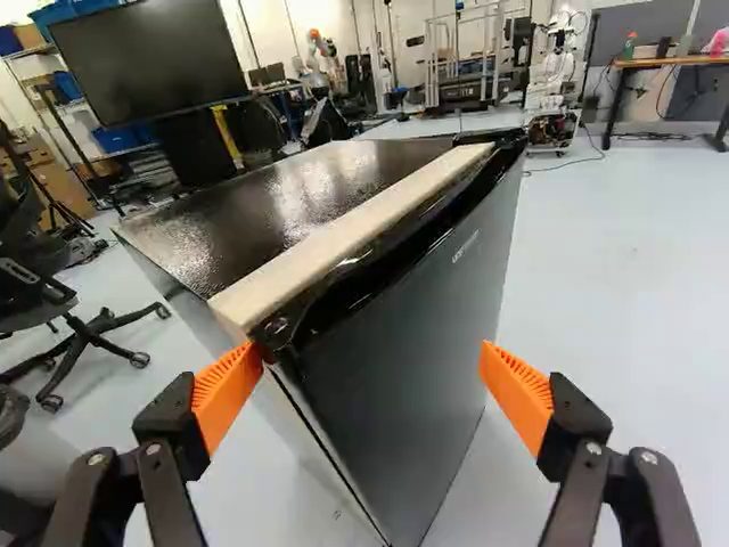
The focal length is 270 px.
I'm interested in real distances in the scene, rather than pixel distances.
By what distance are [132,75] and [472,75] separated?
5.288 m

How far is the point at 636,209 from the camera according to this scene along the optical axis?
5.693ft

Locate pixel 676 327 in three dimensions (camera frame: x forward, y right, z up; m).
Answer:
(1.016, 1.155, -0.163)

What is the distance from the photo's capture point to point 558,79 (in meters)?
2.406

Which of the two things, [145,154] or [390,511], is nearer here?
[390,511]

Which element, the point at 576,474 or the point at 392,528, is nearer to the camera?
the point at 576,474

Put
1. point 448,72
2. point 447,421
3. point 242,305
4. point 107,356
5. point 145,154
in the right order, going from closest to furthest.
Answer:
point 242,305, point 447,421, point 107,356, point 145,154, point 448,72

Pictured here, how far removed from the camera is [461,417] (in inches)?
22.29

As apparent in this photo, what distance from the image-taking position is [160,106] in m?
2.372

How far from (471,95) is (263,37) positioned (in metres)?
4.274

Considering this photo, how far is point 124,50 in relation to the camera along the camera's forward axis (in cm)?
200.4

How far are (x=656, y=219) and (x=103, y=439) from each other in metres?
2.948

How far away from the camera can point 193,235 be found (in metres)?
0.293

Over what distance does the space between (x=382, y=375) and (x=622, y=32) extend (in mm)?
4069

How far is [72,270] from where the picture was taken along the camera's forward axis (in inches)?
93.38

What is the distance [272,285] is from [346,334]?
0.063 m

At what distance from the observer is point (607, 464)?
3.86 inches

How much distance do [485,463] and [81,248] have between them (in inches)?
138.83

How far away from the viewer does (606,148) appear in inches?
106.43

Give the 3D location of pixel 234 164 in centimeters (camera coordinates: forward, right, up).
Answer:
(358.5, -187.4, 159.5)

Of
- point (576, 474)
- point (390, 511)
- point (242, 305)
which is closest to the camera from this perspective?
point (576, 474)

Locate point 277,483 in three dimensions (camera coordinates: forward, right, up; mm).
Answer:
(786, -286, -577)

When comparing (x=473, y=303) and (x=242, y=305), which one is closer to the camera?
(x=242, y=305)
